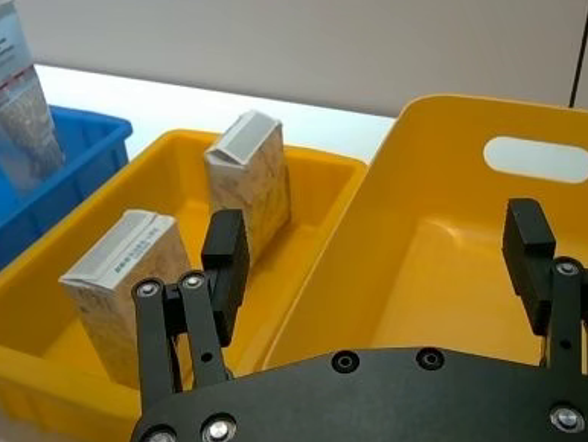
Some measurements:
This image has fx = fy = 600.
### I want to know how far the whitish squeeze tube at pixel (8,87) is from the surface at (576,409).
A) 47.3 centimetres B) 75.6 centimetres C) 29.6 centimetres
A

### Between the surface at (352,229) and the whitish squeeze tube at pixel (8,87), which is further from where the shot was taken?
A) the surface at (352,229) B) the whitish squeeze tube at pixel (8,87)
B

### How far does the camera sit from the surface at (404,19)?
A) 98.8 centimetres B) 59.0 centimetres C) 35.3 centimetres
B

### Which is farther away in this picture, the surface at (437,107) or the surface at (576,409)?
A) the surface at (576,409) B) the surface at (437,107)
B

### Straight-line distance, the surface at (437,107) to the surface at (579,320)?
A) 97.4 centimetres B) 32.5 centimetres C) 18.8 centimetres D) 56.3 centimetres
B

